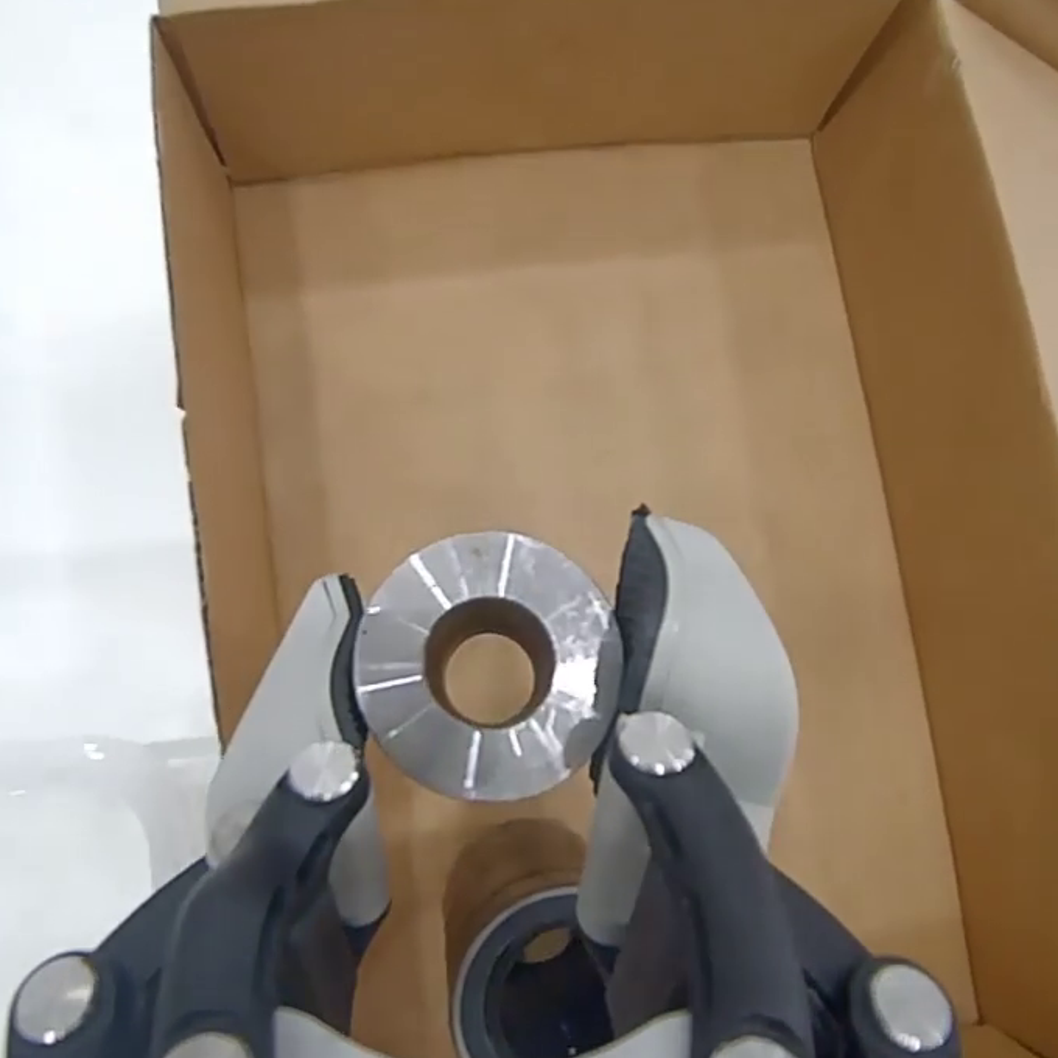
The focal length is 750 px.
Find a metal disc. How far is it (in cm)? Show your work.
Location: (511, 584)
Opposite edges: (487, 532), (487, 800)
Size in pixels = 800 - 532 = 268 px
Real size ≈ 4.0 cm
Depth = focal length × real size / size in pixels = 750 × 4.0 / 268 = 11.2 cm
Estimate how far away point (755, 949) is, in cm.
6.7
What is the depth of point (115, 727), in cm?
22.1
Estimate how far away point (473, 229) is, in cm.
24.1
